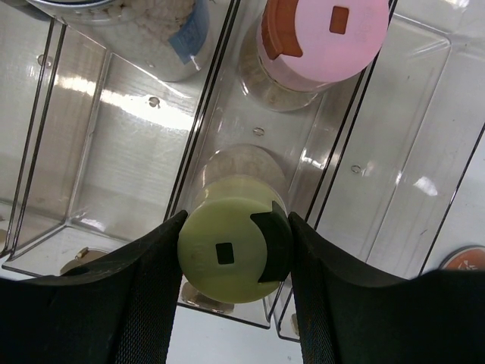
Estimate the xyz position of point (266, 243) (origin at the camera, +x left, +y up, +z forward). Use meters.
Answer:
(-0.007, -0.025, 0.117)

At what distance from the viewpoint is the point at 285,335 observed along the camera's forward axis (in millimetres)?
187

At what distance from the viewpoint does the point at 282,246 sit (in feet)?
0.39

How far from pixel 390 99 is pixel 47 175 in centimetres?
26.6

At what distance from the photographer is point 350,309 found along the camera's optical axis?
2.19 inches

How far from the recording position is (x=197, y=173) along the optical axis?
0.23m

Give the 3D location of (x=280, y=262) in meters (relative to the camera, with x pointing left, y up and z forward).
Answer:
(-0.013, -0.033, 0.119)

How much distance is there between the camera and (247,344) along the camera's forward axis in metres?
0.26

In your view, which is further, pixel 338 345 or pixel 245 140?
pixel 245 140

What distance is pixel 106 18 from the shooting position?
0.09 meters

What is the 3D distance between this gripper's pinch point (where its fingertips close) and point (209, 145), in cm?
9.1

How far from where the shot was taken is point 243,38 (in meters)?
0.21

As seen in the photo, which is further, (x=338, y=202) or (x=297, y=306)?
(x=338, y=202)

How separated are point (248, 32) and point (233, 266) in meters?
0.16

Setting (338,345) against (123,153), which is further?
(123,153)

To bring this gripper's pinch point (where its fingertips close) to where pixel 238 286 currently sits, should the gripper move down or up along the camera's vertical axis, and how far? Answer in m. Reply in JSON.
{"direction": "down", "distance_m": 0.024}

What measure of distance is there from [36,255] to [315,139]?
8.03 inches

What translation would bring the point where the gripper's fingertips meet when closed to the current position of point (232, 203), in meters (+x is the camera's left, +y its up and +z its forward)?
(0.001, 0.010, -0.035)

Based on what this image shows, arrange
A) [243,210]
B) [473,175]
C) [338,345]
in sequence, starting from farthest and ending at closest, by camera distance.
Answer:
1. [473,175]
2. [243,210]
3. [338,345]

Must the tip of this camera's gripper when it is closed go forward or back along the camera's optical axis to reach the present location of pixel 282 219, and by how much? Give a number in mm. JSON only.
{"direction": "back", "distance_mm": 33}

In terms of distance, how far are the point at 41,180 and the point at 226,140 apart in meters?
0.14

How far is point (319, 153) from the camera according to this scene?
23.0 cm

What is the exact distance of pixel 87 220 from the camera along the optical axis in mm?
230

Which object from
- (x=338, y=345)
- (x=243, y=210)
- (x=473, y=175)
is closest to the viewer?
(x=338, y=345)

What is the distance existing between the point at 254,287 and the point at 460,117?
219mm

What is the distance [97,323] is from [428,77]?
0.846 ft

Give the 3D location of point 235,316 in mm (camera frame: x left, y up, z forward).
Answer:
(9, -88, 192)
